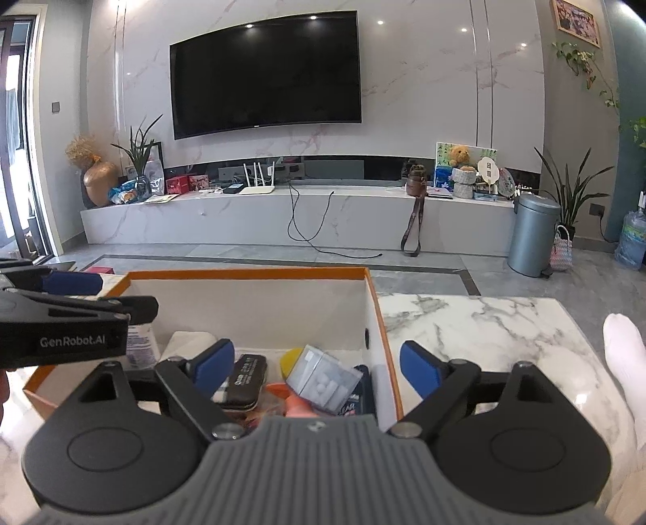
is the black case @ [246, 380] more distant from the lens than the marble table @ [505, 323]
Answer:
No.
How far is the marble table @ [505, 323] from the black case @ [246, 380]?
Answer:
0.37 metres.
How far away from the viewer does the spot at [474, 37] sit?
Answer:
1.19 metres.
Report the depth value at the spot at [84, 171].
Answer:
1.79 metres.
How far does the spot at [135, 95] lie from the point of view of this shot?
Answer:
1.63 metres.
Quick one: depth of the spot at [298, 408]?
Answer:
0.25 metres.
Depth to the spot at [491, 80], please.
Answer:
1.29 metres.
Range to the spot at [491, 272]?
Answer:
1.38 metres.
